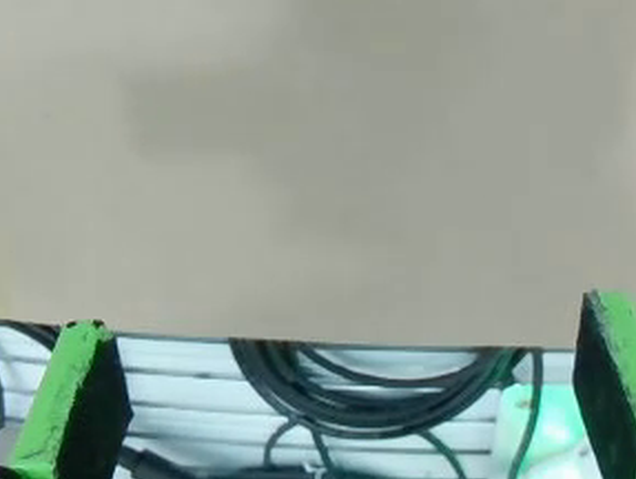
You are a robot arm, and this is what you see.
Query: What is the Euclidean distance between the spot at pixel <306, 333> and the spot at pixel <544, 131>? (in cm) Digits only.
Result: 11.3
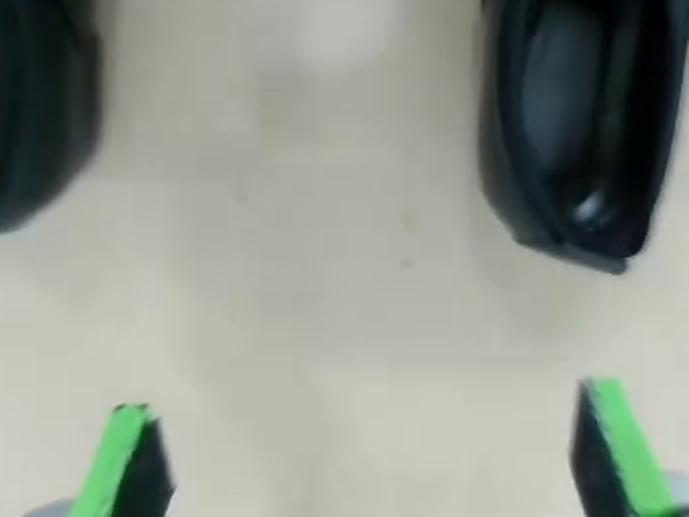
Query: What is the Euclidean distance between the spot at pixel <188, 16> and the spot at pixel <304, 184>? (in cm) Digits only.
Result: 9.2
